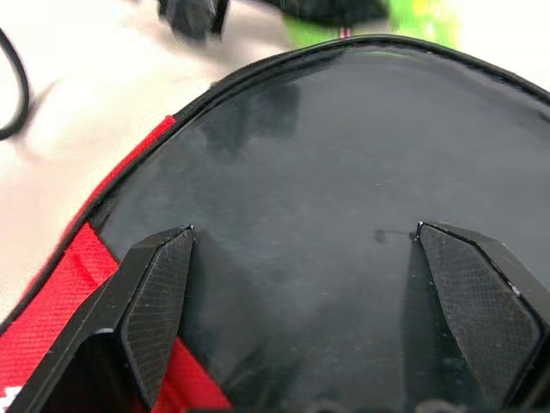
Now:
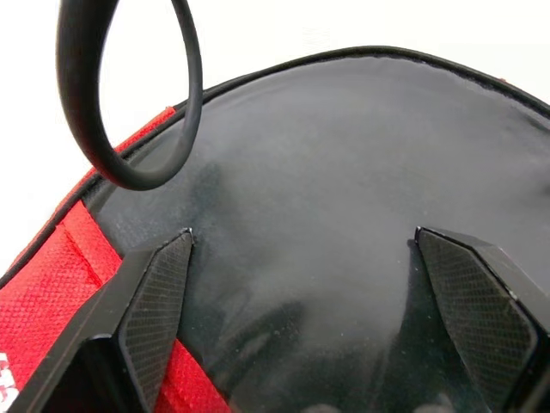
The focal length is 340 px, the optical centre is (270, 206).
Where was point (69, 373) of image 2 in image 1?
on the gripper
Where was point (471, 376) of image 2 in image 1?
on the gripper
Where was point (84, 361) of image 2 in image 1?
on the gripper
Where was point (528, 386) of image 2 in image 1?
on the gripper
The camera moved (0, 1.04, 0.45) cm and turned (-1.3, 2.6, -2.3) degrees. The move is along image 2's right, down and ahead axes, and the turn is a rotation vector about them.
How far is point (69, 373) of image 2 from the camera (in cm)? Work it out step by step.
Match in image 1: it moves with the camera, so can't triangulate
Depth ~ 5.4 cm
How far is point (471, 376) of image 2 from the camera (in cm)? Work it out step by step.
Match in image 1: it moves with the camera, so can't triangulate
Depth ~ 7.6 cm
